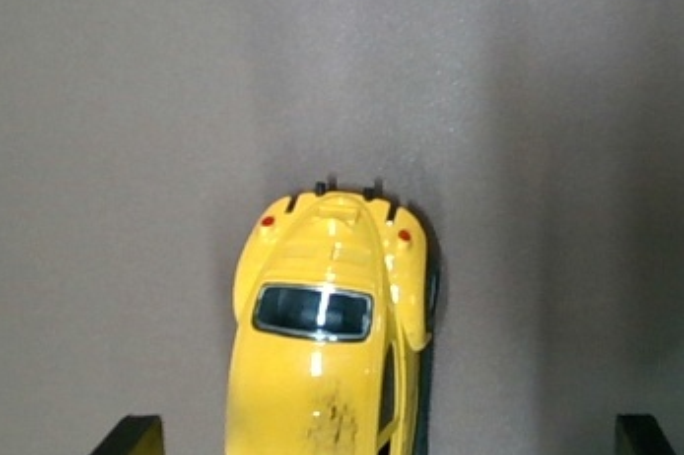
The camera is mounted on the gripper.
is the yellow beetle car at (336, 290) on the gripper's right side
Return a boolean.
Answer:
False
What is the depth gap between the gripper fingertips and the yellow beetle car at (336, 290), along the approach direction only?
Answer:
0.007m
